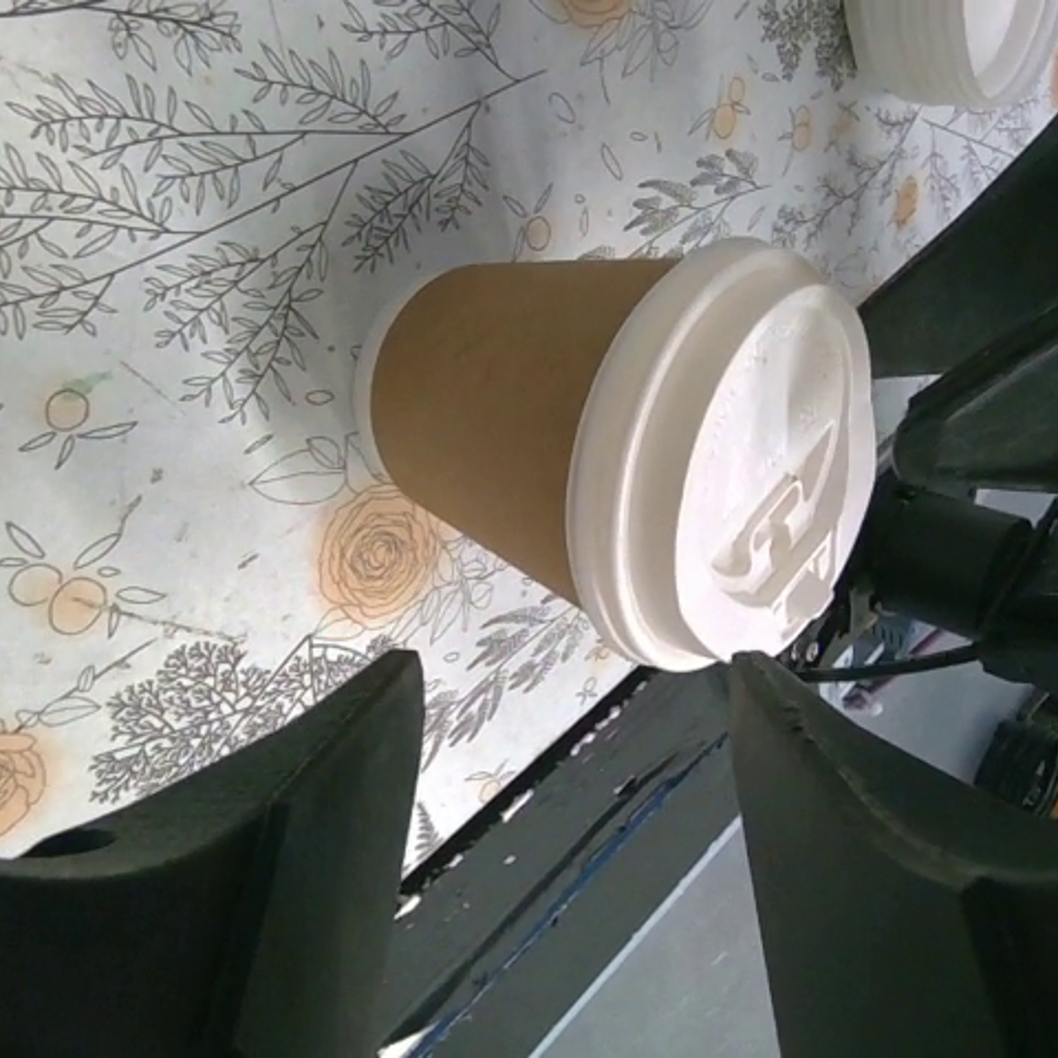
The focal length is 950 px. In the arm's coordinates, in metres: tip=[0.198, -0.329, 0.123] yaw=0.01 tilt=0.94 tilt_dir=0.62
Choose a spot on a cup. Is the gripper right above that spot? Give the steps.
Cup: pixel (618, 406)
Spot straight below the gripper: (224, 495)
Gap right in the picture ≈ 0.025 m
Gap up in the picture ≈ 0.033 m
Picture right, in the arm's axes = (cos(yaw), sin(yaw)) = (cos(0.01), sin(0.01)) = (1.000, 0.010)
Picture up, in the arm's axes = (-sin(yaw), cos(yaw)) = (-0.010, 1.000)
Move = gap right × picture right + gap up × picture up = 0.025 × (1.000, 0.010) + 0.033 × (-0.010, 1.000) = (0.025, 0.033) m
Target = tip + move = (0.198, -0.329) + (0.025, 0.033) = (0.223, -0.296) m
Distance to move = √(0.025² + 0.033²) = 0.041 m
Lined up (within 0.02 m)? 0.041 ≥ 0.02, so no
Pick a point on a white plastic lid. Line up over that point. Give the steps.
White plastic lid: pixel (955, 54)
Spot straight below the gripper: (224, 495)
Gap right in the picture ≈ 0.255 m
Gap up in the picture ≈ 0.104 m
Picture right, in the arm's axes = (cos(yaw), sin(yaw)) = (cos(0.01), sin(0.01)) = (1.000, 0.010)
Picture up, in the arm's axes = (-sin(yaw), cos(yaw)) = (-0.010, 1.000)
Move = gap right × picture right + gap up × picture up = 0.255 × (1.000, 0.010) + 0.104 × (-0.010, 1.000) = (0.254, 0.107) m
Target = tip + move = (0.198, -0.329) + (0.254, 0.107) = (0.452, -0.222) m
Distance to move = √(0.254² + 0.107²) = 0.276 m
Lined up before moving (within 0.02 m)? 0.276 ≥ 0.02, so no
